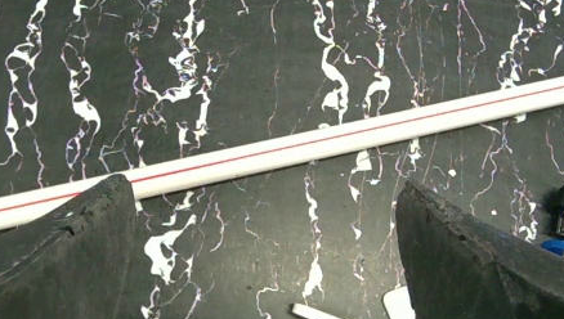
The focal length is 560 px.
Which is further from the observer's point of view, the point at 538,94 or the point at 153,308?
the point at 538,94

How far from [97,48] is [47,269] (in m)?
0.432

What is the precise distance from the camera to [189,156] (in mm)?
458

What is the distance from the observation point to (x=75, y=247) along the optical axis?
106mm

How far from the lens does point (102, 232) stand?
0.403 ft

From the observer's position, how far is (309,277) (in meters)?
0.459

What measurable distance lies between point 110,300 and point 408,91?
0.419 meters

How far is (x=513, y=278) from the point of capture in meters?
0.083

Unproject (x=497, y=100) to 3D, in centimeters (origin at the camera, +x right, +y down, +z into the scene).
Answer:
(19.1, -5.2, 49.4)

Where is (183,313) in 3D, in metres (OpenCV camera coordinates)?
(-0.077, 0.120, 0.443)

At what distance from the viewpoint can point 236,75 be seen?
0.496m

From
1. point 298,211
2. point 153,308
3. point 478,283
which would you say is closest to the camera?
point 478,283

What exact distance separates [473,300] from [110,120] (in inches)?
16.67

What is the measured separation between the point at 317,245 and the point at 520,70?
0.258m

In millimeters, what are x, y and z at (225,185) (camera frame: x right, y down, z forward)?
(-47, 22, 471)

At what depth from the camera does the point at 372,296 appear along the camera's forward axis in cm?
46.1

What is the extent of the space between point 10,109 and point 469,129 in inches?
15.87

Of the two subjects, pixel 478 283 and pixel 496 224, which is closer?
pixel 478 283

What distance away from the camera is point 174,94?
0.486m

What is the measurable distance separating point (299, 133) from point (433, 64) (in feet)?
0.476

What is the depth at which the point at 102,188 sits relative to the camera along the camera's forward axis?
0.131 m

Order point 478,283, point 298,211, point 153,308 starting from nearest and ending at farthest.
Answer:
point 478,283
point 153,308
point 298,211
